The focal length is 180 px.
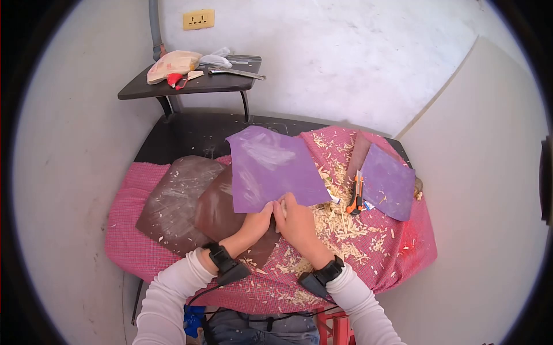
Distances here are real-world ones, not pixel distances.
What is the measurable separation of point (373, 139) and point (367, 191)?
0.276 m

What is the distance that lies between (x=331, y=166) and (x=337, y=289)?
14.33 inches

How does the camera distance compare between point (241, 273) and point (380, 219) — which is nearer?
point (241, 273)

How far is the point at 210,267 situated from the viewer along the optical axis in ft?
0.938

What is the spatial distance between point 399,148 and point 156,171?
958 mm

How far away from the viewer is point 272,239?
0.391 m

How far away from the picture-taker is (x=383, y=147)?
2.120 feet

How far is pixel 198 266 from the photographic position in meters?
0.275

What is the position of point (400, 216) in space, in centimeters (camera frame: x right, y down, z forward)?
(36.4, 11.2, 45.9)

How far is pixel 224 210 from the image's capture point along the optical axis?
0.399 m

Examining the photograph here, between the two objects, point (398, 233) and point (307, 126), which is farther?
point (307, 126)

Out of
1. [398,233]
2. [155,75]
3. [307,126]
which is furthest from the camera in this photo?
[307,126]

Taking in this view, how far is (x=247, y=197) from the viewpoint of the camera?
333mm

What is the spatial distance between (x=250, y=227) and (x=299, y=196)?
15.2cm

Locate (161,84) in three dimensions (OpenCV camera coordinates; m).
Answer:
(-0.292, -0.230, 0.299)

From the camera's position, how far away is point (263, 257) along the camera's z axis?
0.364m

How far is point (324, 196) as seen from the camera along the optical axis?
460mm

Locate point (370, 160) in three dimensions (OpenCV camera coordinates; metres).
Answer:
(0.310, -0.072, 0.581)

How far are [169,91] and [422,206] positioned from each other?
876mm

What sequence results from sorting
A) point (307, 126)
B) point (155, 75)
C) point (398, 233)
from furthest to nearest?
point (307, 126)
point (398, 233)
point (155, 75)

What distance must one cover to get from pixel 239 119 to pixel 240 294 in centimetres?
55.1

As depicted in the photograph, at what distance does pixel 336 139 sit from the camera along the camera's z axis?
62.3 centimetres

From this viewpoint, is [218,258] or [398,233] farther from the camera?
[398,233]
